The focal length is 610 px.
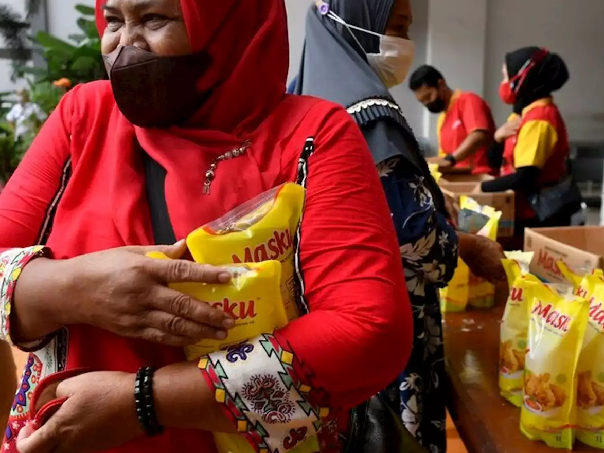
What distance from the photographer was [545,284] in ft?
3.72

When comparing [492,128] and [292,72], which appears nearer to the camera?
[492,128]

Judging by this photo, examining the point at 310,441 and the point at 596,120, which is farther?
the point at 596,120

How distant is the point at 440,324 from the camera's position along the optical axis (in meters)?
1.42

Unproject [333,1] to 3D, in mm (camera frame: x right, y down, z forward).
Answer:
(81, -573, 1537)

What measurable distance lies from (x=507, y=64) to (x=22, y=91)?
4484 millimetres

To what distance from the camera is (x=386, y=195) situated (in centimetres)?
125

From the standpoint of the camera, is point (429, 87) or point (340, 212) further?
point (429, 87)

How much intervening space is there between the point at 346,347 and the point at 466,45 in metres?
5.93

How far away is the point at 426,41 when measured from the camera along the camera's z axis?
6.21m

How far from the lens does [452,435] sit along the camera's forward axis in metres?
2.30

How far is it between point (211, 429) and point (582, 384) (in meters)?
0.66

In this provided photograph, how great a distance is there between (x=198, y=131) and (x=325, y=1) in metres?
0.91

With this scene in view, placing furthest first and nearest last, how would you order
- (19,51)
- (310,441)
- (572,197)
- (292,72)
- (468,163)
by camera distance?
1. (19,51)
2. (292,72)
3. (468,163)
4. (572,197)
5. (310,441)

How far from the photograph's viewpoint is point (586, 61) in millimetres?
6406

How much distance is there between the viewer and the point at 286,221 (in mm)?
693

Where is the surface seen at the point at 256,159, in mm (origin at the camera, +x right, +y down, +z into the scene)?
(-58, -85, 770)

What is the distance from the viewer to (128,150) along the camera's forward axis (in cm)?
80

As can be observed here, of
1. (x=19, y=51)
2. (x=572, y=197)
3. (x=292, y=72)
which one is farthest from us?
(x=19, y=51)

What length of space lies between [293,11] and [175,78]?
238 inches

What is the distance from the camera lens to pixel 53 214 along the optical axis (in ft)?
2.60

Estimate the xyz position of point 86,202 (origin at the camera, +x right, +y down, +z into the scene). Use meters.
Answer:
(-0.27, -0.03, 0.78)

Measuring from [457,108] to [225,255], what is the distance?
3.75m
